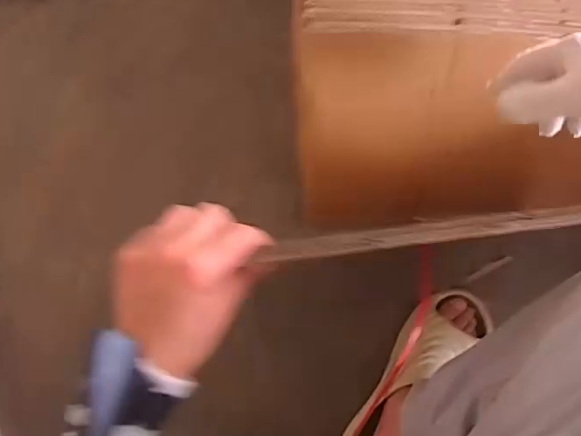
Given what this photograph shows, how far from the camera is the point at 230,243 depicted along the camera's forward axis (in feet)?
1.144

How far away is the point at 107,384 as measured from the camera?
0.923 feet

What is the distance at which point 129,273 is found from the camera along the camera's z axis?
332mm

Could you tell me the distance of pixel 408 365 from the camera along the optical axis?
607mm

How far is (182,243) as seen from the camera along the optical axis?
336 mm

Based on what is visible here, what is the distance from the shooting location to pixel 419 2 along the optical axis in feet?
1.475

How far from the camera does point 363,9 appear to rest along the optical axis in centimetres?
44.9
